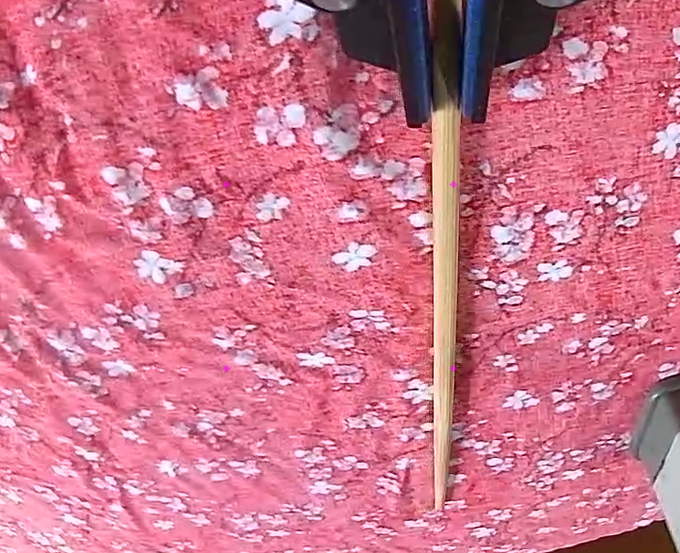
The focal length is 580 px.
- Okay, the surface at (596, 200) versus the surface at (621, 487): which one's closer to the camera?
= surface at (596, 200)
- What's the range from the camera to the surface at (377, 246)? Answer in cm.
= 15.1
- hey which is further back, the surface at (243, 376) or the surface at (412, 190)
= surface at (243, 376)
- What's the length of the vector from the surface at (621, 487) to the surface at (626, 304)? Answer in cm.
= 13.6
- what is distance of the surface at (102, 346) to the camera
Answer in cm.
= 17.4
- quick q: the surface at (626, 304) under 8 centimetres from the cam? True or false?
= false
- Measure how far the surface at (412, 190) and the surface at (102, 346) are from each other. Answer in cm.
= 10.9
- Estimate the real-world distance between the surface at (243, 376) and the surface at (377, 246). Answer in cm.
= 6.7
